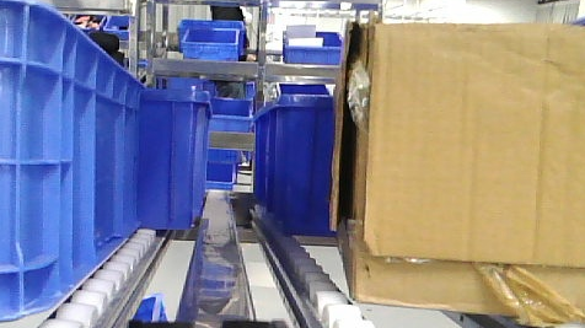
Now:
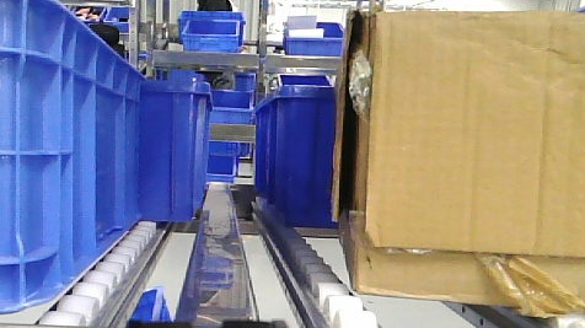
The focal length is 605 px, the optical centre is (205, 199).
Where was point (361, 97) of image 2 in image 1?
[360, 107]
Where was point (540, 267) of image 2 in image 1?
[538, 276]
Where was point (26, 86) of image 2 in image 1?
[27, 96]
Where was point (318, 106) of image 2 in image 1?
[317, 115]
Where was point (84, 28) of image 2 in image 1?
[84, 39]
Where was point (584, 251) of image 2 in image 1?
[582, 261]
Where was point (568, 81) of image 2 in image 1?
[565, 92]
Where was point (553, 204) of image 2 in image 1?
[551, 214]
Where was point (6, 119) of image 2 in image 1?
[7, 128]
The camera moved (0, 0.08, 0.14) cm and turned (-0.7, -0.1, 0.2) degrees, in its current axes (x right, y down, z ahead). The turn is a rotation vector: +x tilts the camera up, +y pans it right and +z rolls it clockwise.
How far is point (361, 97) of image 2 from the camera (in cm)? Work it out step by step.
Same point in image 1: (360, 107)
Lens distortion: small
Without the rotation = (360, 107) rotated by (0.7, 0.1, -0.2) degrees = (361, 99)
Disparity in y = 99 - 97 = 2 px, too small to triangulate
Depth by eye ≈ 41.1 cm
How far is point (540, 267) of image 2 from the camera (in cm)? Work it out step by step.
Same point in image 1: (538, 276)
Lens distortion: small
Without the rotation = (538, 276) rotated by (0.7, 0.1, -0.2) degrees = (539, 267)
Disparity in x = 539 - 540 = -1 px, too small to triangulate
Depth by eye ≈ 40.6 cm
